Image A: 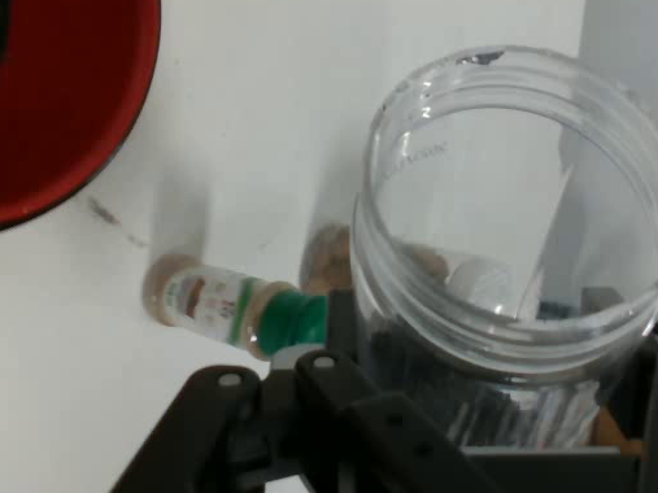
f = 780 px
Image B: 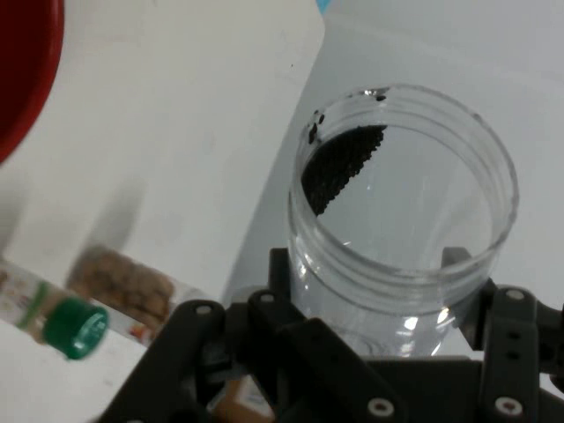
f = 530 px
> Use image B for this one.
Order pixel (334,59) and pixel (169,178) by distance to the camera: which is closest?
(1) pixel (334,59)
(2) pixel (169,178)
(2)
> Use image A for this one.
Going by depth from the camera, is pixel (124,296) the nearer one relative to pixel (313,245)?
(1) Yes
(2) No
(1)
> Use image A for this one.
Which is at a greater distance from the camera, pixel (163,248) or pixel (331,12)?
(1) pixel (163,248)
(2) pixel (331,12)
(2)
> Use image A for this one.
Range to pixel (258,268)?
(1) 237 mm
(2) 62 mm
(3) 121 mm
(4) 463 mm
(4)
